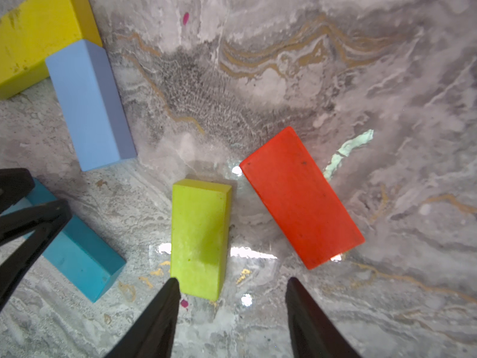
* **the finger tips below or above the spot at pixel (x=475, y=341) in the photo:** above
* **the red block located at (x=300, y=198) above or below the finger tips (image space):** above
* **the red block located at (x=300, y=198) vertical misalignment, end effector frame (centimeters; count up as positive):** 3.7
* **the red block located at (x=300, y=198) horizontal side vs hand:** right
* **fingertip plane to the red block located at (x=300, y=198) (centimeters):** 1.7
